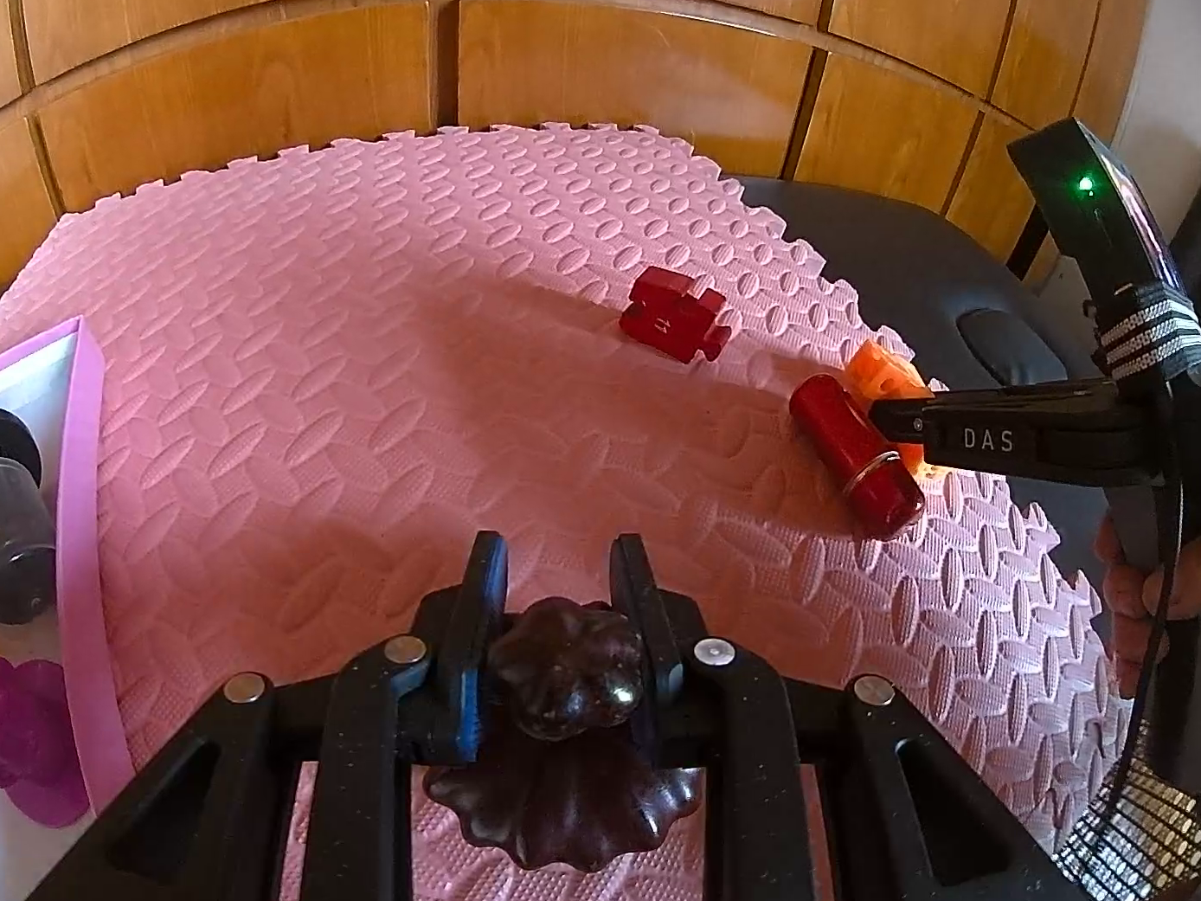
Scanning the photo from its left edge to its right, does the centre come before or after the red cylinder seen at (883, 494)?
before
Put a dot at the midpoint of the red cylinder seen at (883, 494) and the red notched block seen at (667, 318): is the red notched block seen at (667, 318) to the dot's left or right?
left
